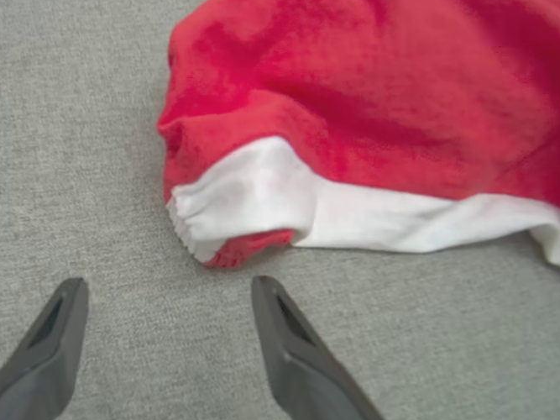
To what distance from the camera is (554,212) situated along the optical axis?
0.171 metres

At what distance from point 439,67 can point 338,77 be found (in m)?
0.031

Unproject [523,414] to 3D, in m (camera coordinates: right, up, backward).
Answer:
(0.078, -0.066, -0.144)

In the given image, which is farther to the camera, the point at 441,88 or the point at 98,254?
the point at 441,88

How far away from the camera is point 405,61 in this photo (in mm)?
144

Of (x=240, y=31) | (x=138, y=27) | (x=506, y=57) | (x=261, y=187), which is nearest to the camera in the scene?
(x=261, y=187)

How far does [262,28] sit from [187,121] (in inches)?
1.68

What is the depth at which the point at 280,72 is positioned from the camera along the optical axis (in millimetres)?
139

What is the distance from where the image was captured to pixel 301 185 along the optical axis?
12.9 cm

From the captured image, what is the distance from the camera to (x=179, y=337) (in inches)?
4.61

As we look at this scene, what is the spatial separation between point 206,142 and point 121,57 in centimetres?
8.4

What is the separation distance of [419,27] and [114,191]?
110 mm

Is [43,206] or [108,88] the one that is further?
[108,88]

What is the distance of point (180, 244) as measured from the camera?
0.430ft

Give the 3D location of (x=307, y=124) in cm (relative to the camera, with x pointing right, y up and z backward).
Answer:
(0.8, 2.7, -14.2)

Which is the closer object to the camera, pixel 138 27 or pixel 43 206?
pixel 43 206

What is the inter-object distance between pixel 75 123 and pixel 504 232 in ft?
0.524

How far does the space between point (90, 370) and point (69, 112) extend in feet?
0.309

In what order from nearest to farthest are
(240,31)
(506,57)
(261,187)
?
(261,187) < (240,31) < (506,57)

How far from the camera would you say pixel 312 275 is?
142mm

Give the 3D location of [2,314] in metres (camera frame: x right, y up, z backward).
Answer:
(-0.079, -0.029, -0.102)

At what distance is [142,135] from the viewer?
0.147 m

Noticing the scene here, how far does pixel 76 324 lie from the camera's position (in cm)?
8.2
